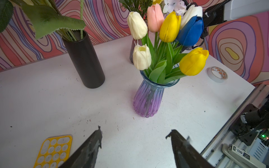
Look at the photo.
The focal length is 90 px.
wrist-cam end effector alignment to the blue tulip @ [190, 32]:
Right: 0.087 m / up: 0.087 m.
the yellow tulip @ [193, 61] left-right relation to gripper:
Right.
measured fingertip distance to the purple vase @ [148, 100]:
0.197 m.
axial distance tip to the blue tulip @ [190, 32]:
0.102 m.
